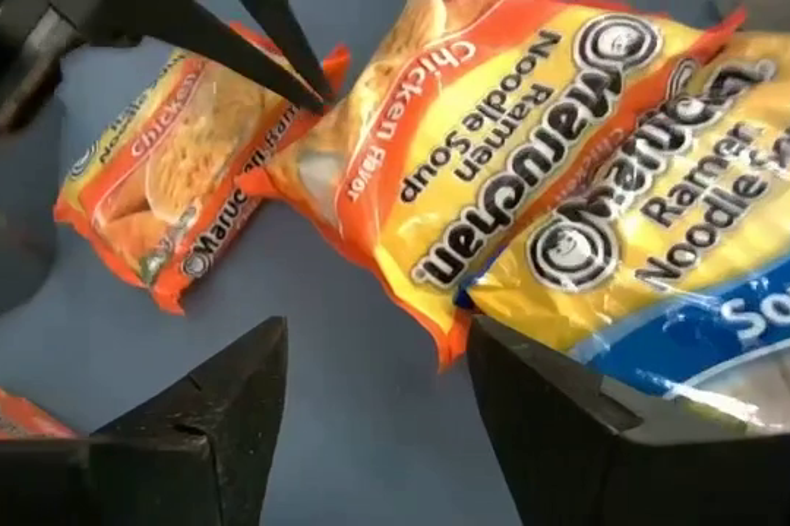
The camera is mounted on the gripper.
Would pushing the blue-yellow packet at (654, 279) toward the gripper mean moving it rightward in the camera's view?
[a] yes
[b] no
Answer: b
Which side of the orange Maruchan ramen packet at (508, 86), left or right as the camera sees it, would you poke so that it slides farther from the blue-yellow packet at (654, 279)?
[a] right
[b] left
Answer: a
